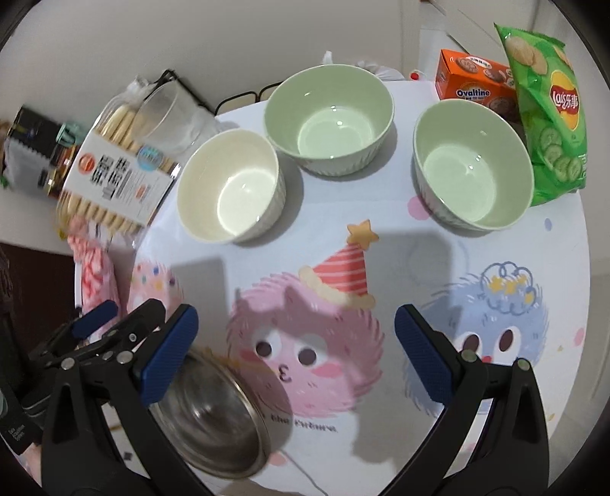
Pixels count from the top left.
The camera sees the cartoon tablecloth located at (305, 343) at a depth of 207 mm.
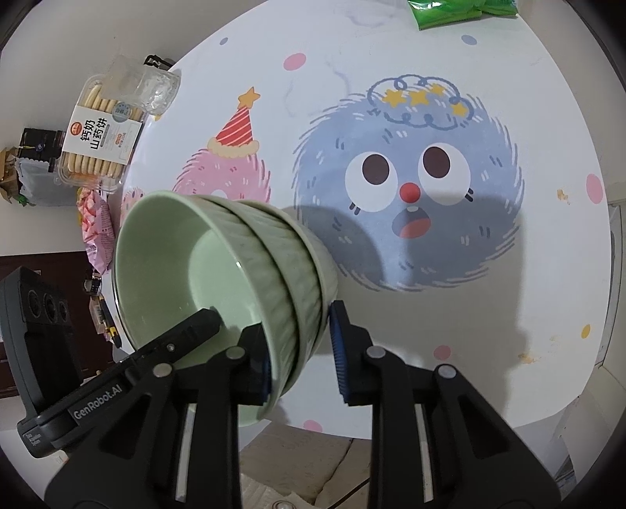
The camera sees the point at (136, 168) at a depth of 326 mm.
